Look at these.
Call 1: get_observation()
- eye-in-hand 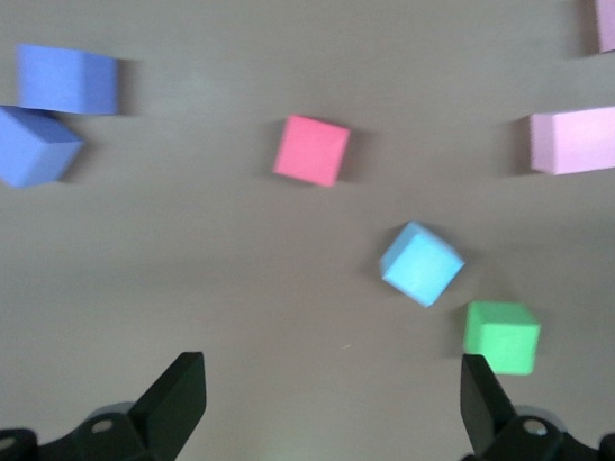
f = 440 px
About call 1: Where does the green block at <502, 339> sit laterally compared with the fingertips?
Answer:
Close to 6.5 in right.
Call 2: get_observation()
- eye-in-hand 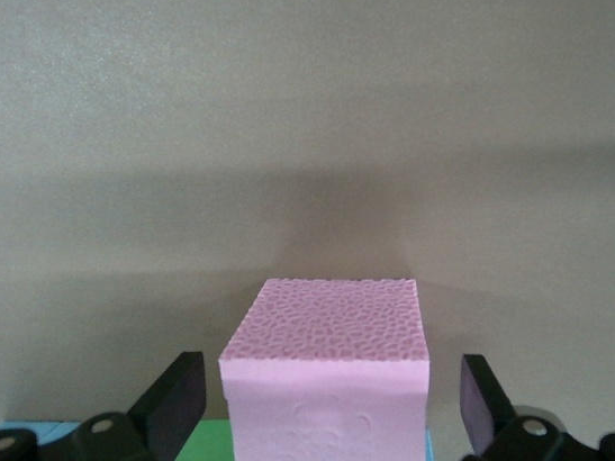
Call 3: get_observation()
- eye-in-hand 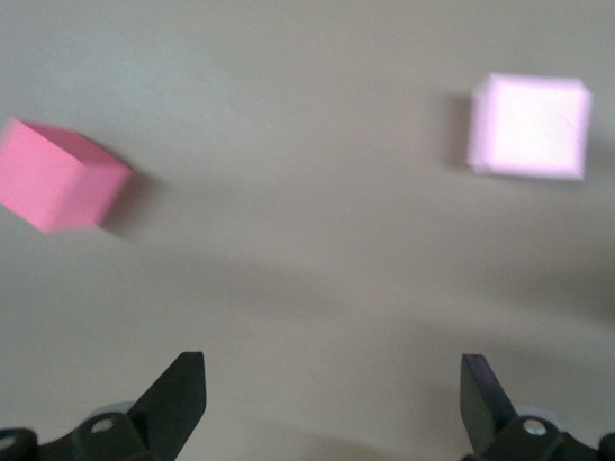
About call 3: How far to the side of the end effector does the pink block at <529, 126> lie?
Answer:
My estimate is 4.9 in right.
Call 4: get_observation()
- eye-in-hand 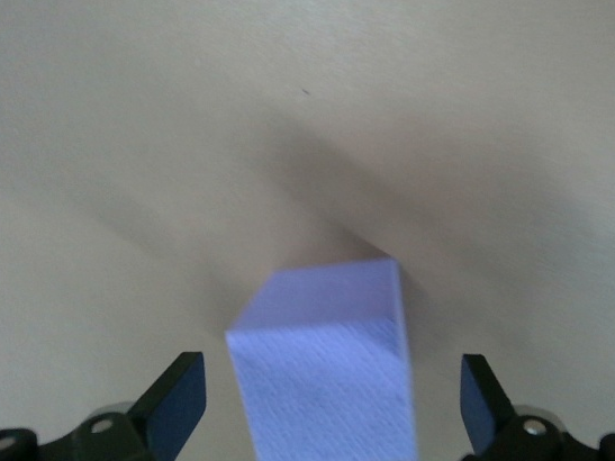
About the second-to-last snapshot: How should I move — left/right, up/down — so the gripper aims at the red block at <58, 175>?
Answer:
The offset is 8.1 in left and 3.0 in up.
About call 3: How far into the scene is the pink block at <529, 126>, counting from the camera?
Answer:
About 11.6 in from the camera.
